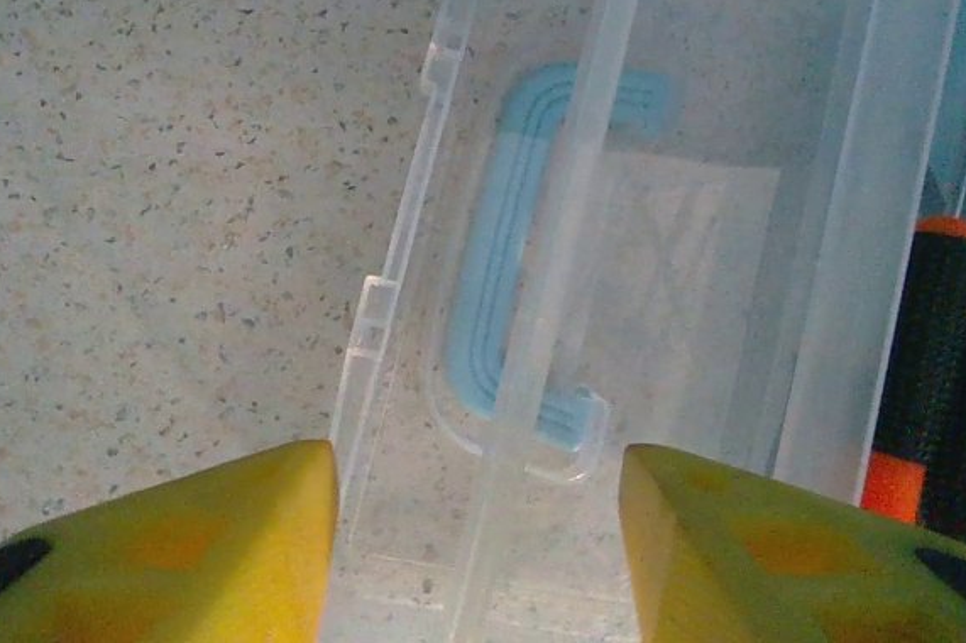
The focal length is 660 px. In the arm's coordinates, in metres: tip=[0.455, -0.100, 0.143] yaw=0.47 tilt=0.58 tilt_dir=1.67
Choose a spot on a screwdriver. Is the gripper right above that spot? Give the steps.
Screwdriver: at (944, 261)
Spot straight below the gripper: (390, 364)
Offset right in the image ≈ 0.093 m
Offset up in the image ≈ 0.031 m
Image right, in the arm's axes = (cos(yaw), sin(yaw)) = (cos(0.47), sin(0.47)) = (0.892, 0.453)
Image up, in the arm's axes = (-sin(yaw), cos(yaw)) = (-0.453, 0.892)
Move = offset right · image right + offset up · image up = 0.093 · (0.892, 0.453) + 0.031 · (-0.453, 0.892) = (0.069, 0.070) m
Goal = tip + move = (0.455, -0.100) + (0.069, 0.070) = (0.524, -0.030) m
Length of the move = √(0.069² + 0.070²) = 0.098 m
Lined up (within 0.02 m)? 0.098 ≥ 0.02, so no
